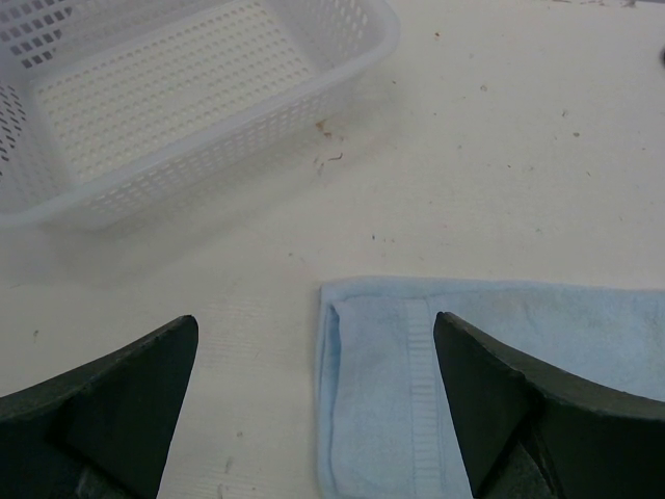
[request] What left-right shift would put the TCP in line with the light blue towel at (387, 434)? Use cm. Use a full sentence.
[reply] Compared with the fingertips, the light blue towel sits off to the side by 4.6 centimeters right.
[request] Looking at the image, does the white basket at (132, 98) sit to the right of the end effector? Return a boolean.
[reply] false
[request] How far should I advance the hand so its fingertips are level with the light blue towel? Use cm. Use a full sentence.
[reply] The light blue towel lies ahead of the gripper tips, along the gripper axis, by 2.4 centimeters.
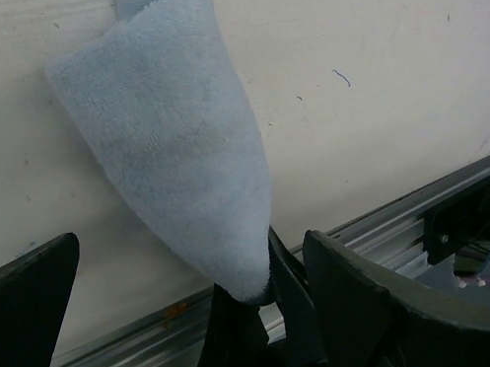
[request] What left-right shift would put the TCP in line with the light blue towel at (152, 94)? Use cm. Use a full sentence.
[reply] Compared with the fingertips, the light blue towel sits off to the side by 1.9 centimeters left.
[request] How far should I advance the hand so its fingertips are level with the light blue towel? Use cm. Use a full sentence.
[reply] The light blue towel lies ahead of the gripper tips, along the gripper axis, by 6.3 centimeters.
